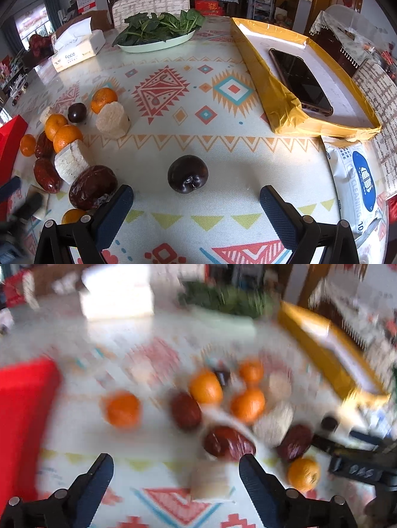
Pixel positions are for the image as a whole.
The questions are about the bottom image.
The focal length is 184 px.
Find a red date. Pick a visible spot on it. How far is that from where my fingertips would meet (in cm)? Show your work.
Where the fingertips would meet: at (176, 453), depth: about 13.1 cm
Red date: at (228, 443), depth: about 13.5 cm
Ahead = object depth - fingertip depth = 13.5 - 13.1 = 0.4 cm
Right of the fingertips: about 4.0 cm
Down from the fingertips: about -0.6 cm
Total distance = sqrt(ahead^2 + right^2 + down^2) = sqrt(0.4^2 + 4.0^2 + (-0.6)^2) = 4.1 cm
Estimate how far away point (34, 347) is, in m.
0.245
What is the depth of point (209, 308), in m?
0.305
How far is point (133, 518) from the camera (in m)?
0.116
